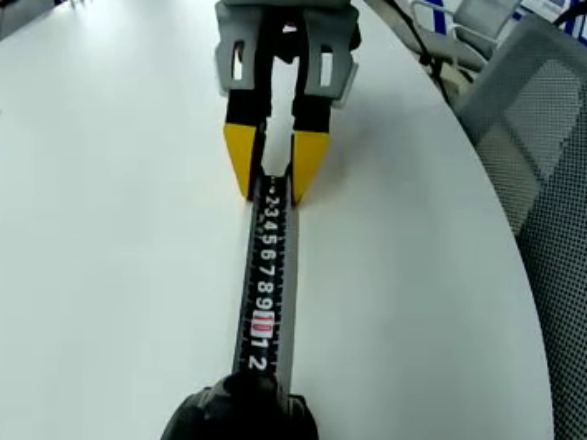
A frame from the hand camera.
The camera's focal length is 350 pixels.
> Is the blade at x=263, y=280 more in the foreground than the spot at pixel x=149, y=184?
Yep.
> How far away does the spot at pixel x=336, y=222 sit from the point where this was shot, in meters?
0.233 meters.
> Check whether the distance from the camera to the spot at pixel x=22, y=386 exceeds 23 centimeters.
Nope.
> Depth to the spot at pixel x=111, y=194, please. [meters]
0.242 meters.
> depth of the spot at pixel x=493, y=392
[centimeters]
16.2 centimeters.
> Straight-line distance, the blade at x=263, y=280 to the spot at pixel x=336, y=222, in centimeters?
6.8 centimeters.
